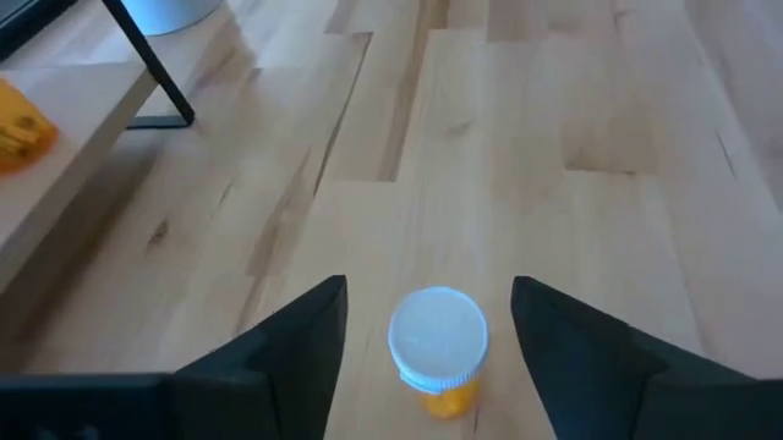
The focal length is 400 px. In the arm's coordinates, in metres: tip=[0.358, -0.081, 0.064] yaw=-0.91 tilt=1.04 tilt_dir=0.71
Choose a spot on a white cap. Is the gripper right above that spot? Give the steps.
White cap: at (436, 355)
Spot straight below the gripper: (431, 297)
Offset right in the image ≈ 0.000 m
Offset up in the image ≈ -0.016 m
Image right, in the arm's axes = (cos(yaw), sin(yaw)) = (cos(-0.91), sin(-0.91)) = (0.614, -0.790)
Image up, in the arm's axes = (-sin(yaw), cos(yaw)) = (0.790, 0.614)
Move = offset right · image right + offset up · image up = 0.000 · (0.614, -0.790) + (-0.016) · (0.790, 0.614) = (-0.013, -0.010) m
New position = tip + move = (0.358, -0.081) + (-0.013, -0.010) = (0.345, -0.091) m
Length of the move = √((-0.013)² + (-0.010)²) = 0.016 m
Lined up (within 0.02 m)? 0.016 < 0.02, so yes
